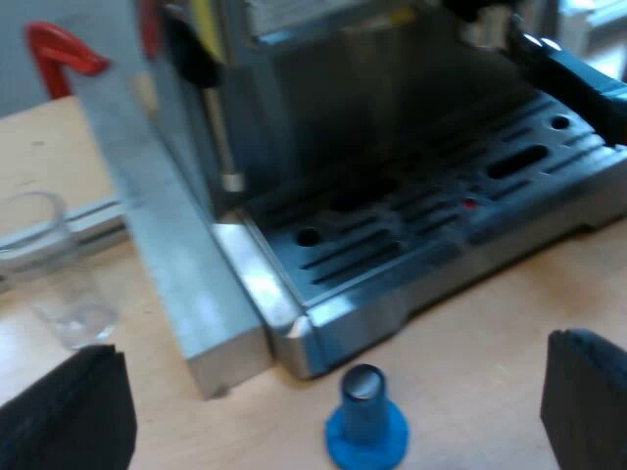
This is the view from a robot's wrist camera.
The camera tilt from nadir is 45 degrees.
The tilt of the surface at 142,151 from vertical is 89 degrees.
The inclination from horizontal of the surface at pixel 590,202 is 81 degrees.
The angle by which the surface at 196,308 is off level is 0 degrees.
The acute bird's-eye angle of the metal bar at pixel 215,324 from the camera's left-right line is 63 degrees.
